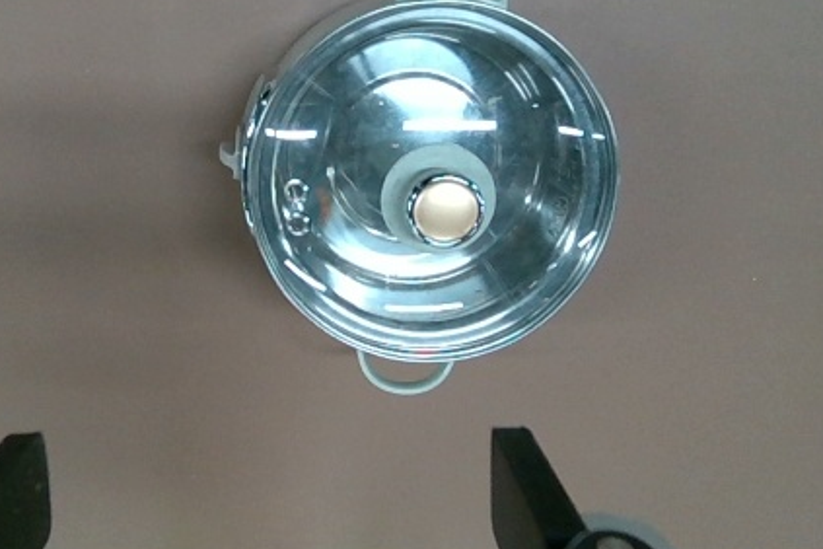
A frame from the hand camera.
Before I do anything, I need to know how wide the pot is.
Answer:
0.243 m
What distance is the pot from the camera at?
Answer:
0.458 m
